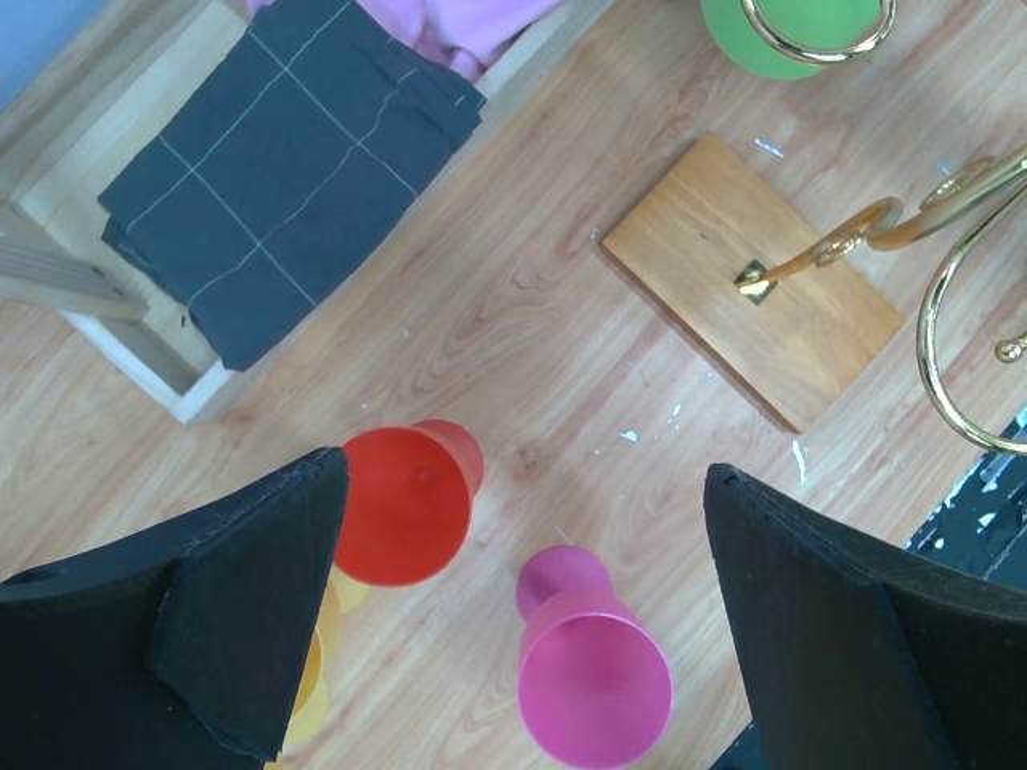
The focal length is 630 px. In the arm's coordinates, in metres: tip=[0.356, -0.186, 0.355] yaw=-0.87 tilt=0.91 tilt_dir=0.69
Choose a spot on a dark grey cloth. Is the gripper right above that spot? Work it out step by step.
Dark grey cloth: at (297, 156)
Where the gripper would land: (520, 429)
Gap right in the picture ≈ -0.160 m
Gap up in the picture ≈ 0.189 m
Picture right, in the arm's axes = (cos(yaw), sin(yaw)) = (cos(-0.87), sin(-0.87)) = (0.645, -0.764)
Picture up, in the arm's axes = (-sin(yaw), cos(yaw)) = (0.764, 0.645)
Move = gap right × picture right + gap up × picture up = -0.160 × (0.645, -0.764) + 0.189 × (0.764, 0.645) = (0.041, 0.244) m
Goal = tip + move = (0.356, -0.186) + (0.041, 0.244) = (0.397, 0.058) m
Length of the move = √(0.041² + 0.244²) = 0.247 m
Lined up (within 0.02 m)? 0.247 ≥ 0.02, so no
